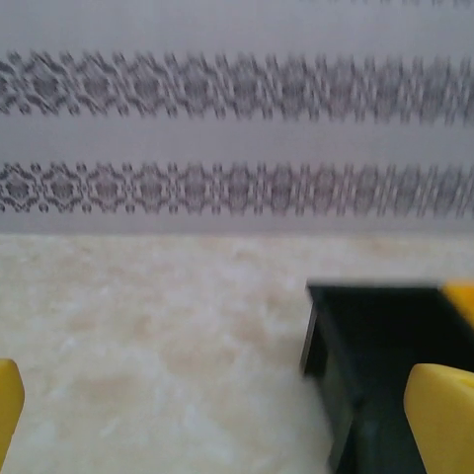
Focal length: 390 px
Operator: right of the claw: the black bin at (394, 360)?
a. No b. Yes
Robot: b
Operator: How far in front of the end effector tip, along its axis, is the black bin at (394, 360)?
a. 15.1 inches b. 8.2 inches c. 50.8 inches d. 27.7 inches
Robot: b
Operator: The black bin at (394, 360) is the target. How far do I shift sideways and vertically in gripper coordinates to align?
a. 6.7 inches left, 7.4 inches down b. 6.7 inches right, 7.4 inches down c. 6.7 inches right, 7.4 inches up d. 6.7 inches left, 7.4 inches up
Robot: b
